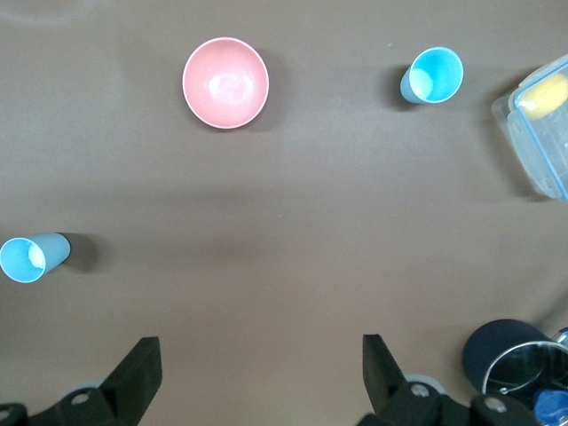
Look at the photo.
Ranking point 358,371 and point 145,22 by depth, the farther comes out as point 358,371.
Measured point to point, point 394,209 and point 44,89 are 646 mm apart.
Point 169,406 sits 702 mm from the camera.
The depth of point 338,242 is 624 mm.
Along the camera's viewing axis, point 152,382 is 140 mm out.
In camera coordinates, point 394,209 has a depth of 609 mm.
